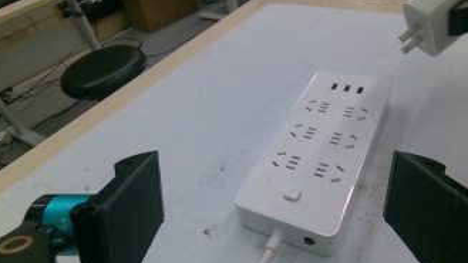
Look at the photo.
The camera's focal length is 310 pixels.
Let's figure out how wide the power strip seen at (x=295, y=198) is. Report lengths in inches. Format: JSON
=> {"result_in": 3.3}
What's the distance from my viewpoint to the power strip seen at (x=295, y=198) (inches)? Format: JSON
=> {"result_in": 9.6}
